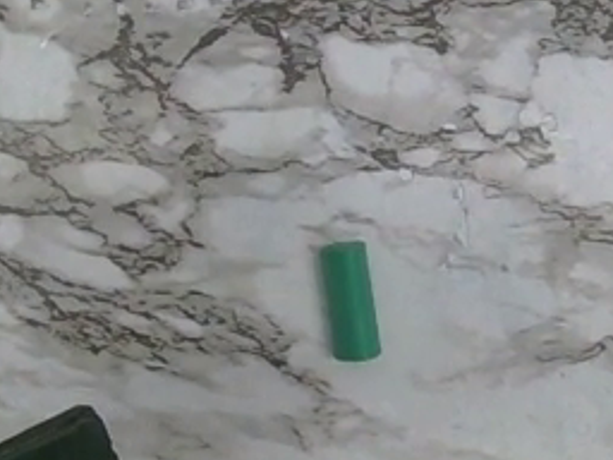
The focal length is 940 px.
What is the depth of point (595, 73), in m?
0.263
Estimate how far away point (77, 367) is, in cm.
23.5
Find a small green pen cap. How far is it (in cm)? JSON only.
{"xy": [348, 303], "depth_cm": 24.4}
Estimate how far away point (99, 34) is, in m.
0.228
